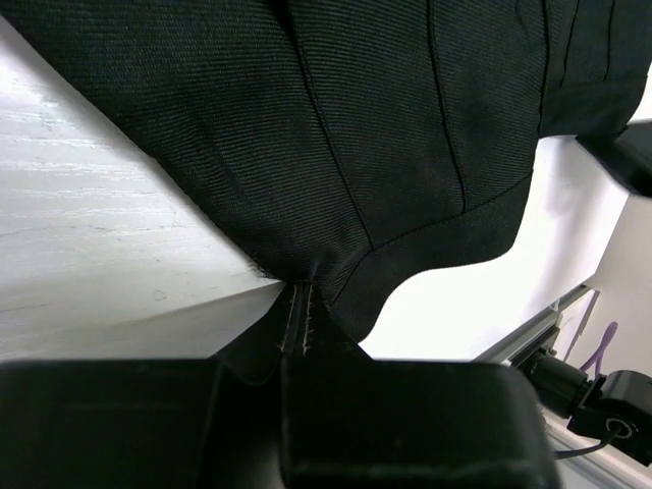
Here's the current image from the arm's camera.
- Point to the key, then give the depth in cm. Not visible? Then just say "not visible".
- not visible
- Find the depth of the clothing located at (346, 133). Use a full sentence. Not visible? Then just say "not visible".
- Looking through the camera, the clothing located at (346, 133) is about 13.5 centimeters away.
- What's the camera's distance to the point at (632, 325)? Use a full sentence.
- The photo places the point at (632, 325) at a depth of 64.9 centimeters.
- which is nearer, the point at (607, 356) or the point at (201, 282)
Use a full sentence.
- Between the point at (607, 356) and the point at (201, 282), the one closer to the camera is the point at (201, 282).
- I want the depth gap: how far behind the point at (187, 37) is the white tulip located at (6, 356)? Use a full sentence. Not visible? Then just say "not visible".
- not visible
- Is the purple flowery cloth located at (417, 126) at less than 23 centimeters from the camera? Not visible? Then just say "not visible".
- not visible
